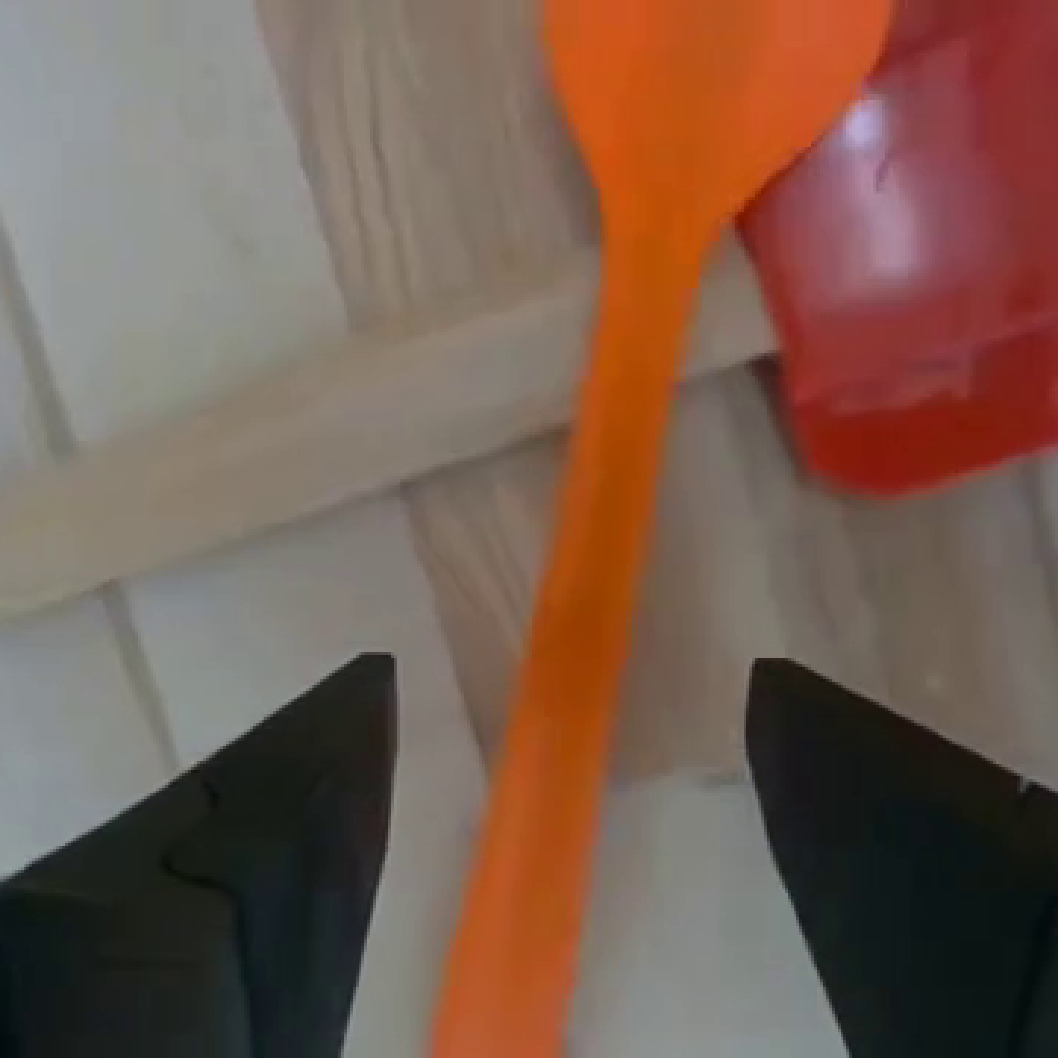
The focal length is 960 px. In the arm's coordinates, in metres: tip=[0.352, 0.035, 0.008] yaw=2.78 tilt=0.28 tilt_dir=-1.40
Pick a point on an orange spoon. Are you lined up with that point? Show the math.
Orange spoon: at (703, 83)
Spot straight below the gripper: (587, 672)
Error right in the image ≈ 0.012 m
Error up in the image ≈ 0.067 m
Image right, in the arm's axes = (cos(yaw), sin(yaw)) = (cos(2.78), sin(2.78)) = (-0.935, 0.354)
Image up, in the arm's axes = (-sin(yaw), cos(yaw)) = (-0.354, -0.935)
Move = error right × image right + error up × image up = 0.012 × (-0.935, 0.354) + 0.067 × (-0.354, -0.935) = (-0.035, -0.058) m
New position = tip + move = (0.352, 0.035) + (-0.035, -0.058) = (0.317, -0.023) m
Length of the move = √((-0.035)² + (-0.058)²) = 0.068 m
Lined up (within 0.02 m)? 0.068 ≥ 0.02, so no
